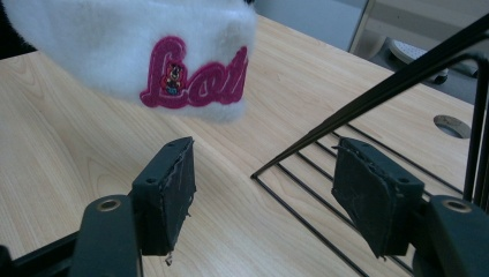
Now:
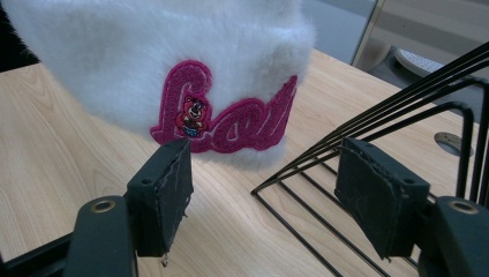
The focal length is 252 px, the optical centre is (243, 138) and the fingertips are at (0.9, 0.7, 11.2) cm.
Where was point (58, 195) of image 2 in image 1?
[51, 183]
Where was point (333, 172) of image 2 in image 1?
[332, 154]
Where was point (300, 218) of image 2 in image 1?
[302, 201]
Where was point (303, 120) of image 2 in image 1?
[302, 105]
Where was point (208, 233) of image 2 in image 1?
[207, 218]
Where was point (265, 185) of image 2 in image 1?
[264, 168]
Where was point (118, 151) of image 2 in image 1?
[112, 138]
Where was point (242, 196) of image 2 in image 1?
[242, 180]
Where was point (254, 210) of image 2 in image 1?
[254, 194]
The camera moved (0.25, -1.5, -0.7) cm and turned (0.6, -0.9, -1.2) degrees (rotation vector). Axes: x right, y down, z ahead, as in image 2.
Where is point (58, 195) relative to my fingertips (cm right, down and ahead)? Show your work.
In image 1: (51, 183)
Lens distortion: small
Without the rotation = (51, 183) rotated by (-0.6, 0.9, 1.2) degrees = (56, 181)
Shift in y = 181 − 195 = -14 px
Pixels from centre = 181 − 138 = 43 px
Depth = (focal length × move down − pixels from centre × move ahead) ÷ shift = (252 × (-1.5) − 43 × (-0.7)) ÷ (-14) = (-378 − (-30.1)) ÷ (-14) = -347.9 ÷ (-14) = 24.8 cm
Right of the camera ≈ -18.5 cm
Down from the camera ≈ 5.8 cm
Offset = (right, down, depth) − fingertips = (-18.5, 5.8, 24.8) − (0.9, 0.7, 11.2) = (-19.4, 5.1, 13.6) cm
Is that point where the fingertips would close? no
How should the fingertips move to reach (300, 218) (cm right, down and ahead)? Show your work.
In image 1: (302, 201)
Lens distortion: small
Without the rotation = (302, 201) rotated by (-0.6, 0.9, 1.2) degrees = (305, 205)
Shift in y = 205 − 218 = -13 px
Pixels from centre = 205 − 138 = 67 px
Depth = (focal length × move down − pixels from centre × move ahead) ÷ shift = (252 × (-1.5) − 67 × (-0.7)) ÷ (-13) = (-378 − (-46.9)) ÷ (-13) = -331.1 ÷ (-13) = 25.5 cm
Right of the camera = (x − centre x) × depth ÷ focal length = (300 − 243) × 25.5 ÷ 252 = 5.8 cm
Down from the camera = (y − centre y) × depth ÷ focal length = (218 − 138) × 25.5 ÷ 252 = 8.1 cm
Offset = (right, down, depth) − fingertips = (5.8, 8.1, 25.5) − (0.9, 0.7, 11.2) = (4.9, 7.4, 14.3) cm
Is that point where the fingertips would close? no
